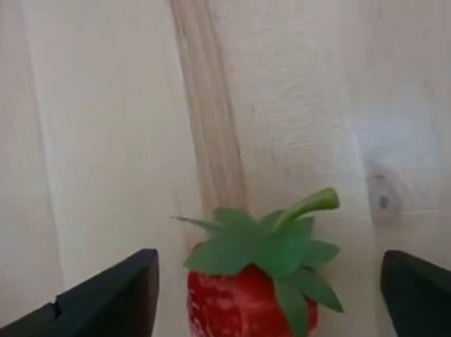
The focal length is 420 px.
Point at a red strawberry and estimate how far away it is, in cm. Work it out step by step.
Position in the image: (254, 290)
Opposite edges: (188, 279), (317, 275)
Span in the image = √((317 - 188)² + (279 - 275)²) = 129 px
Real span ≈ 3.5 cm
Depth = focal length × real span / span in the image = 420 × 3.5 / 129 = 11.4 cm
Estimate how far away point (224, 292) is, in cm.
11.0
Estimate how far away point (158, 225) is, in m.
0.139
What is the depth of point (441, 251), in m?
0.123
